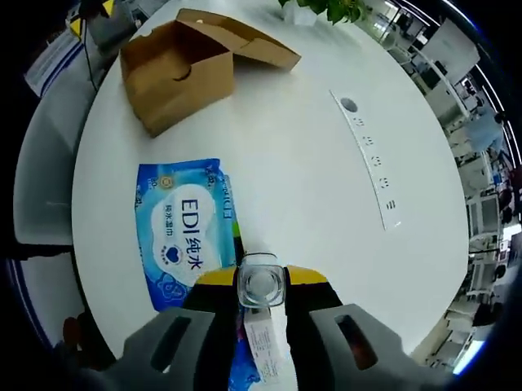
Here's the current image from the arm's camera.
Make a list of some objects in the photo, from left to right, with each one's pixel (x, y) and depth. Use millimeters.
- blue wet wipes pack: [184, 213]; 168 mm
- white power strip: [367, 140]; 269 mm

